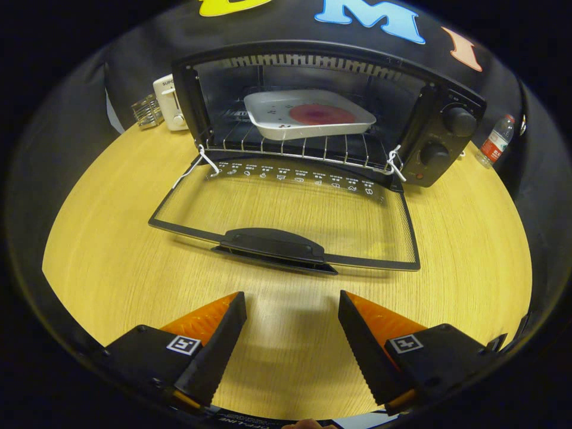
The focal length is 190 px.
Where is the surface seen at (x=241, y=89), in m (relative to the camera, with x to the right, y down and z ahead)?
(-0.080, -0.246, 0.255)

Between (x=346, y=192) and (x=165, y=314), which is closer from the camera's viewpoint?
(x=165, y=314)

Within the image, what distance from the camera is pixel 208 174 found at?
0.252 m

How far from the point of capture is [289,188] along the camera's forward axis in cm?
23.1

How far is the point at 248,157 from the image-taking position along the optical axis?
0.793 ft

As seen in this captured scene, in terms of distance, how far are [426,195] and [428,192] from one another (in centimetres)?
1.3

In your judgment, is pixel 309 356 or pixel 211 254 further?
pixel 211 254

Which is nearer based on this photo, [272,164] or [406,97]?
[406,97]

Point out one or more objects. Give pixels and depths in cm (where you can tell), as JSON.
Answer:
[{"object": "wire rack", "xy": [296, 149]}, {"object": "wood table", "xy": [105, 238]}, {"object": "white tray", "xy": [271, 116], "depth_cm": 21.6}, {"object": "bottle", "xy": [496, 142]}, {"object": "small glass", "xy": [146, 111]}, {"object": "white appliance", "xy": [170, 101], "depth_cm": 24.4}]

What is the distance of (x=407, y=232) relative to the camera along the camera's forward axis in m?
0.150

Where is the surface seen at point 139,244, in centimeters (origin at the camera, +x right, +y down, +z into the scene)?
(-19.1, 4.3, 19.1)

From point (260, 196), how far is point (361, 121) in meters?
0.174

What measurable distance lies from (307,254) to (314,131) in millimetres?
155

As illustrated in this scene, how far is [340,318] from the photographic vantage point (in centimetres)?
12.8

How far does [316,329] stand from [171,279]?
0.154 metres

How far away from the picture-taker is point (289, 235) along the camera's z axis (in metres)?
0.149

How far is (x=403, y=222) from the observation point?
167mm

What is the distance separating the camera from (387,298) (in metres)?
0.143
